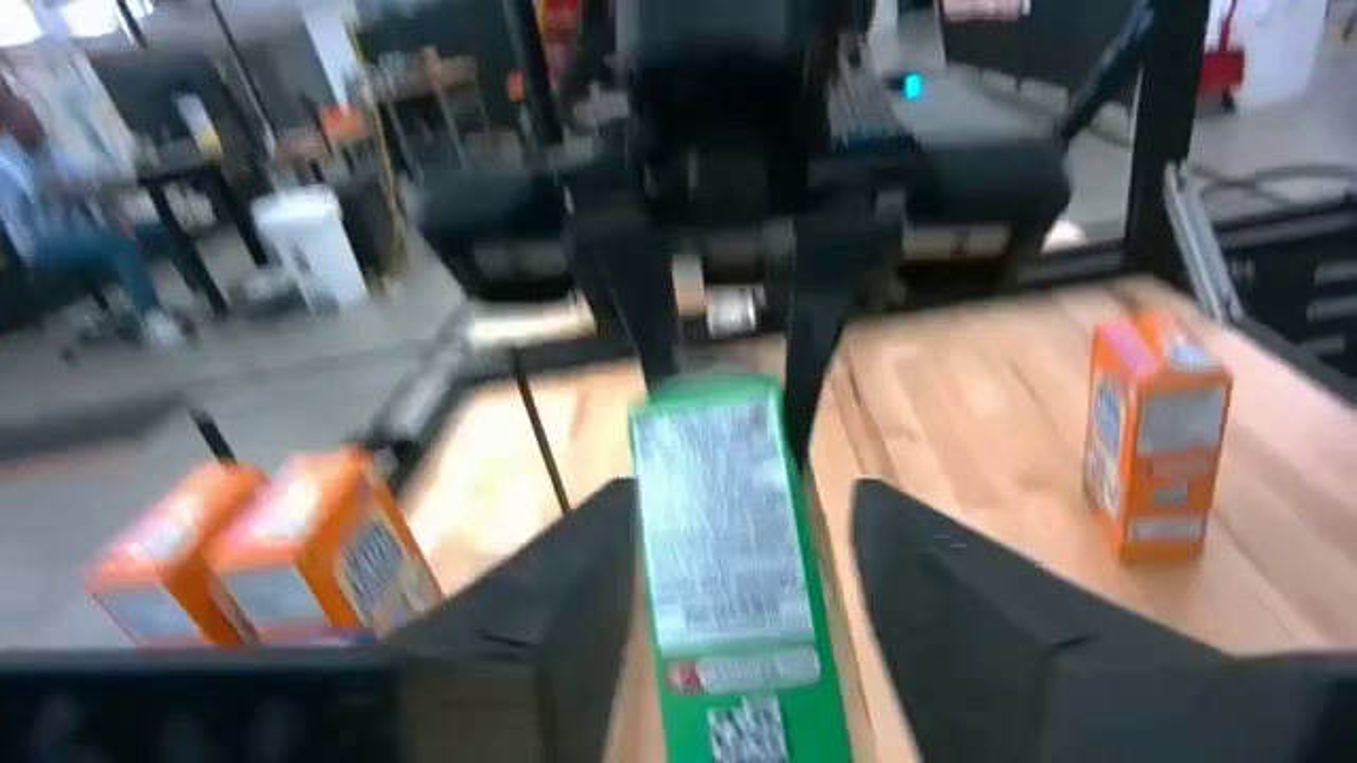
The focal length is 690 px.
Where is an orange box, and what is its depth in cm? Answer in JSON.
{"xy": [1160, 384], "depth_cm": 33.7}
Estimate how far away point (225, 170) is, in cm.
389.2
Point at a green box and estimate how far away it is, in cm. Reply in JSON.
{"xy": [747, 675], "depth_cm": 15.3}
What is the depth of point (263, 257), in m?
4.289
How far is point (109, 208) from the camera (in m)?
3.765
